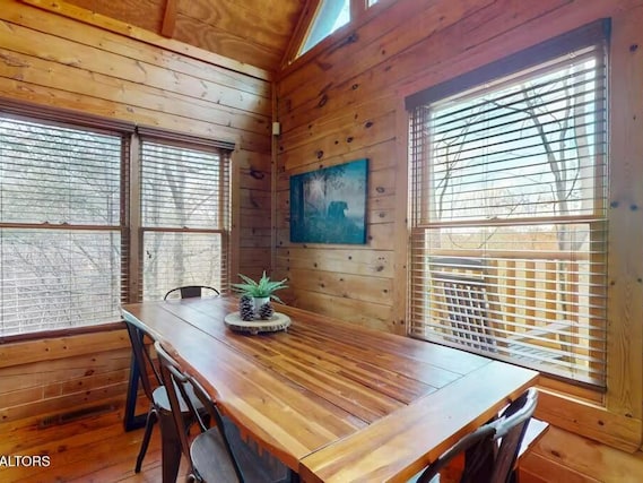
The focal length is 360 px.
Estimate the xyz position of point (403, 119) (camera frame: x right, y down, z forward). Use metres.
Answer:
(0.53, -0.80, 2.35)

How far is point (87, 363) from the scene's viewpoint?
2550 mm

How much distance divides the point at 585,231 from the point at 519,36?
1.03m

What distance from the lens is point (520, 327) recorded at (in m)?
1.87

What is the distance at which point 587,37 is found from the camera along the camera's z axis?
1.61 metres

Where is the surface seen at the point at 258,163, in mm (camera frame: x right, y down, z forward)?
(-623, -761, 3456)

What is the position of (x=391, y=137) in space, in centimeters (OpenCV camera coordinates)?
(47, -71, 244)

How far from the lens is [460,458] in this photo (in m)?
2.00

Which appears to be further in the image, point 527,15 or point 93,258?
point 93,258

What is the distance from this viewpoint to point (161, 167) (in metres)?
2.90

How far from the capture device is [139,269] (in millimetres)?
2775

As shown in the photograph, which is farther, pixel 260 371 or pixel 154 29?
pixel 154 29

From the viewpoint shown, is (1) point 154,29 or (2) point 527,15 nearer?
(2) point 527,15

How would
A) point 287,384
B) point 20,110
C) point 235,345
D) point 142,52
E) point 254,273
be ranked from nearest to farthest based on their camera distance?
point 287,384 < point 235,345 < point 20,110 < point 142,52 < point 254,273

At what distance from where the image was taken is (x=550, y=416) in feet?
5.66

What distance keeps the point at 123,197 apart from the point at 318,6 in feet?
7.72

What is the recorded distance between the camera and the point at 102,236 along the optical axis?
2635mm

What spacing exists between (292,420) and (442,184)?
1.72 meters

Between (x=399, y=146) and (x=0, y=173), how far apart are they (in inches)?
103

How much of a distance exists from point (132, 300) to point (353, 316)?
1722 mm

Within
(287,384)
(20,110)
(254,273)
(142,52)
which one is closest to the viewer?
(287,384)

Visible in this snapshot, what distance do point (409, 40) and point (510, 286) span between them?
5.46 feet

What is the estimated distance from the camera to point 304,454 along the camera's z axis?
2.56ft
